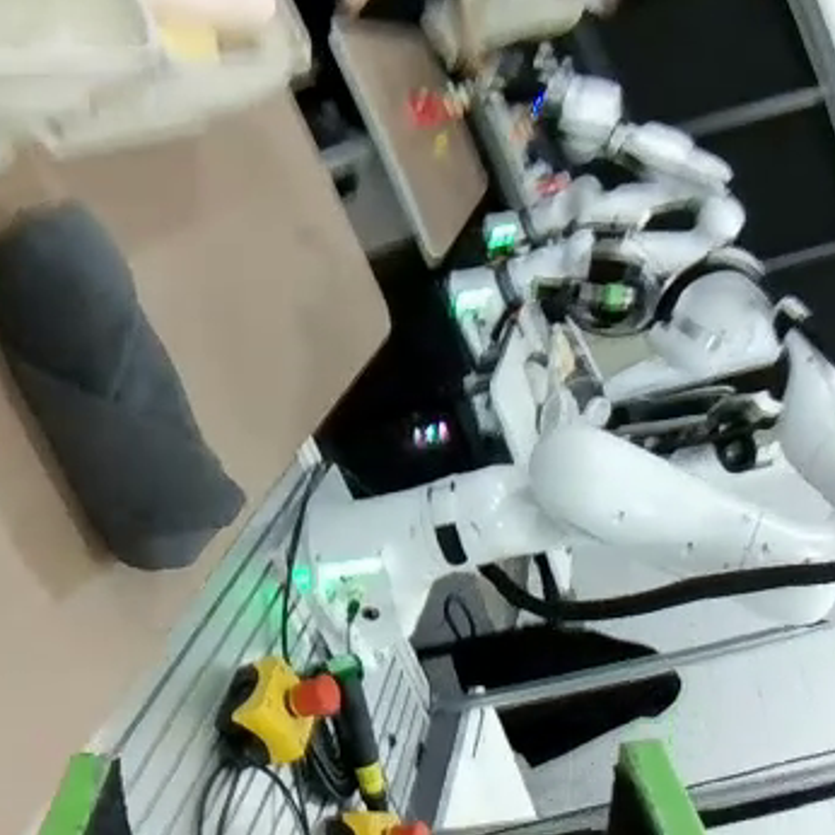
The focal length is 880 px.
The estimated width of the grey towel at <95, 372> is 8 cm.
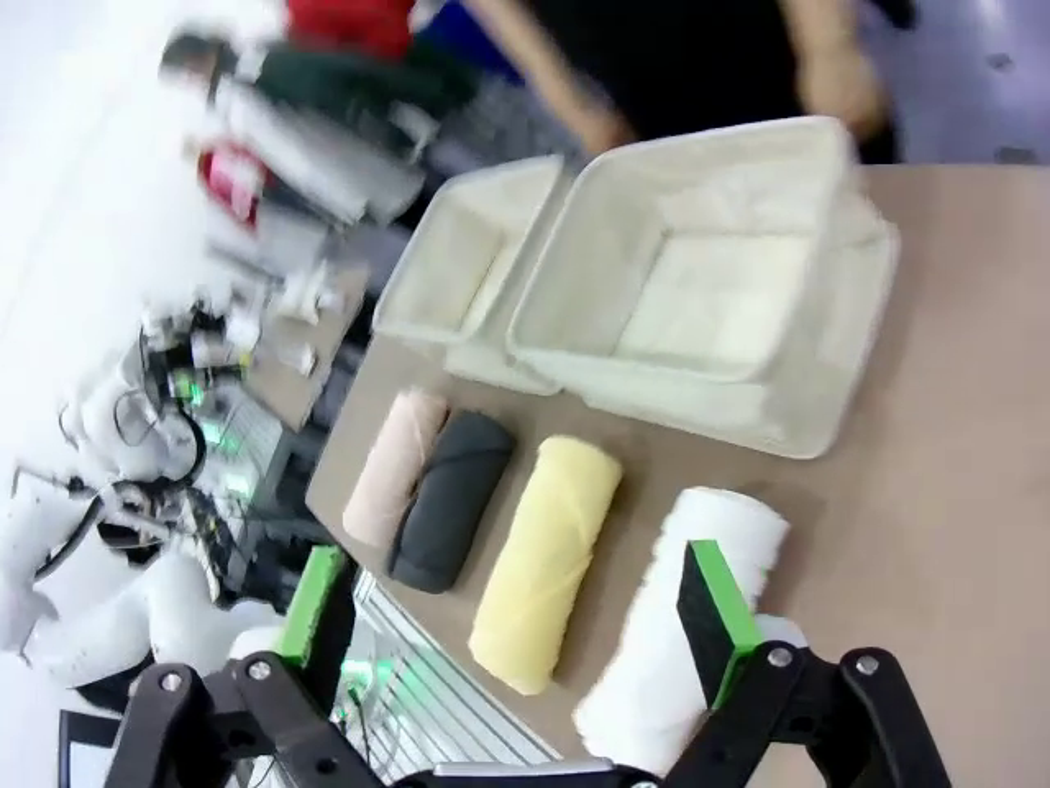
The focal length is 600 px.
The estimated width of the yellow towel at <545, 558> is 7 cm.
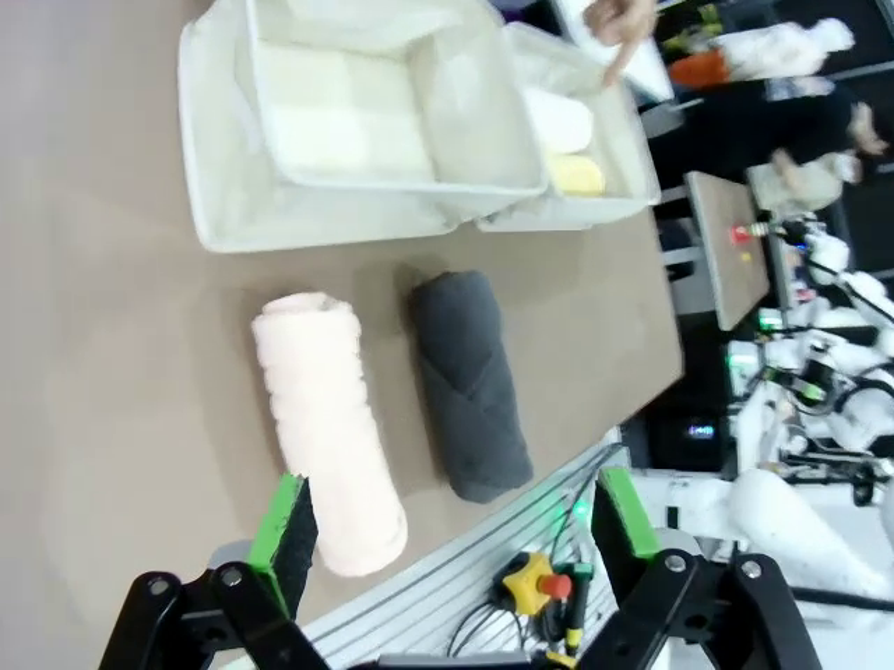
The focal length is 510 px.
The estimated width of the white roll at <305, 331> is 7 cm.
